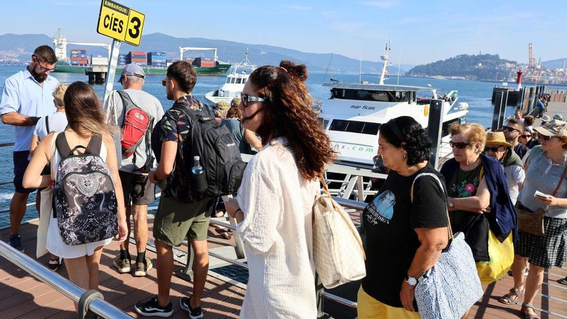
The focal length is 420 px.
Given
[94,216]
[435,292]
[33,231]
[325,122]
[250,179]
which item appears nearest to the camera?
[250,179]

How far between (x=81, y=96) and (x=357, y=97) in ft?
42.7

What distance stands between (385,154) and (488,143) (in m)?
2.06

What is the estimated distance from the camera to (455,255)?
2.18 m

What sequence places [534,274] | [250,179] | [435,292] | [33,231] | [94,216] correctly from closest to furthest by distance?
1. [250,179]
2. [435,292]
3. [94,216]
4. [534,274]
5. [33,231]

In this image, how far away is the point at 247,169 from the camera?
169 centimetres

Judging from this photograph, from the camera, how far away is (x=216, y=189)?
2904 mm

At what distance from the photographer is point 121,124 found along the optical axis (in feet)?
11.7

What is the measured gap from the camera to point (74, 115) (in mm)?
2613

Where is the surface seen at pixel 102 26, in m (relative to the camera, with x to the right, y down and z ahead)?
(-1.63, -1.20, 3.80)

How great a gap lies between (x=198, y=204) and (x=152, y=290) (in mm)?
1100

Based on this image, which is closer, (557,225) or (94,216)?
(94,216)

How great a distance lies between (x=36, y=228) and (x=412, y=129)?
460 cm

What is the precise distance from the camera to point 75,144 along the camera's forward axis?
8.52 feet

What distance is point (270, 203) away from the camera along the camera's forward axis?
164 centimetres

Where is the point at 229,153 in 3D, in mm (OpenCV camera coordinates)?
(-377, -40, 2928)

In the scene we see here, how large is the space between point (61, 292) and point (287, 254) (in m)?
0.86

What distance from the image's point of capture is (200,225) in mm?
3064

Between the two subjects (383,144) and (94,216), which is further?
(94,216)

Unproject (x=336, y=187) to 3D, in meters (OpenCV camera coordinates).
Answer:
(1.57, 0.85, 12.62)

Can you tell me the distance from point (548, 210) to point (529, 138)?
383 cm

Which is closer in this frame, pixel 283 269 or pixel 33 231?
pixel 283 269

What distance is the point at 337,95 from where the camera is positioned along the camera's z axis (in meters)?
15.4
